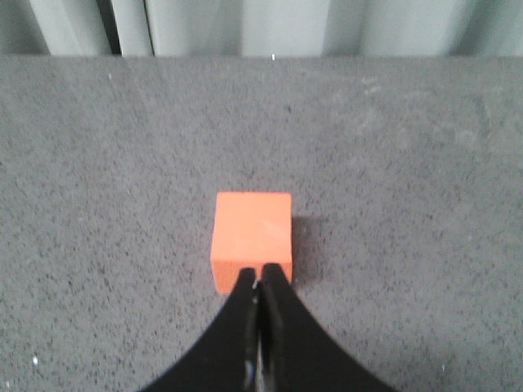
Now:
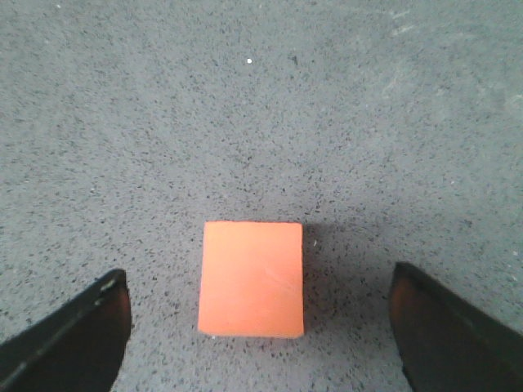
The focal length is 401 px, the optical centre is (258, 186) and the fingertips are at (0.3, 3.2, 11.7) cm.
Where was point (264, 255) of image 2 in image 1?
[262, 213]
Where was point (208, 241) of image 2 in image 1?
[220, 205]
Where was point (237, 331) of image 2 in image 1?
[240, 260]
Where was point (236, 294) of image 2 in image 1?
[240, 237]
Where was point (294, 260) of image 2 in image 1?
[285, 216]
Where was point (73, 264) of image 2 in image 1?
[110, 243]
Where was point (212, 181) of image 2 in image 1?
[222, 188]
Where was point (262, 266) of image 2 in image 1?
[260, 220]
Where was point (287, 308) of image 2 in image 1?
[279, 246]
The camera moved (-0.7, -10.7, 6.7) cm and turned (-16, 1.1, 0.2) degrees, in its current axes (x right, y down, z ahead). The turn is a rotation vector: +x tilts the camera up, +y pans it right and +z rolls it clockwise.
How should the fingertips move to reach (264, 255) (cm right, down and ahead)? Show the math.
Same point in image 1: (262, 213)
Lens distortion: small
Corrected for the turn = (262, 213) rotated by (16, -1.1, -0.2) degrees = (254, 100)
Parallax in y = 100 - 255 = -155 px
Pixels from centre = 100 - 186 = -86 px
Depth = (focal length × move down - pixels from centre × move ahead) / parallax = (401 × (-10.7) - (-86) × 6.7) / (-155) = (-4290.7 - (-576.2)) / (-155) = -3714.5 / (-155) = 24.0 cm
Right of the camera = (x - centre x) × depth / focal length = (264 - 258) × 24.0 / 401 = 0.4 cm
Down from the camera = (y - centre y) × depth / focal length = (255 - 186) × 24.0 / 401 = 4.1 cm
From the fingertips = (right, down, depth) - fingertips = (0.4, 4.1, 24.0) - (0.3, 3.2, 11.7) = (0.1, 0.9, 12.3) cm
Between the fingers? no
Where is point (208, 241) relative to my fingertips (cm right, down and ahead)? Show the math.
Same point in image 1: (220, 205)
Lens distortion: small
Corrected for the turn = (220, 205) rotated by (16, -1.1, -0.2) degrees = (211, 91)
Parallax in y = 91 - 241 = -150 px
Pixels from centre = 91 - 186 = -95 px
Depth = (focal length × move down - pixels from centre × move ahead) / parallax = (401 × (-10.7) - (-95) × 6.7) / (-150) = (-4290.7 - (-636.5)) / (-150) = -3654.2 / (-150) = 24.4 cm
Right of the camera = (x - centre x) × depth / focal length = (208 - 258) × 24.4 / 401 = -3.0 cm
Down from the camera = (y - centre y) × depth / focal length = (241 - 186) × 24.4 / 401 = 3.3 cm
From the fingertips = (right, down, depth) - fingertips = (-3.0, 3.3, 24.4) - (0.3, 3.2, 11.7) = (-3.3, 0.1, 12.7) cm
Between the fingers? no
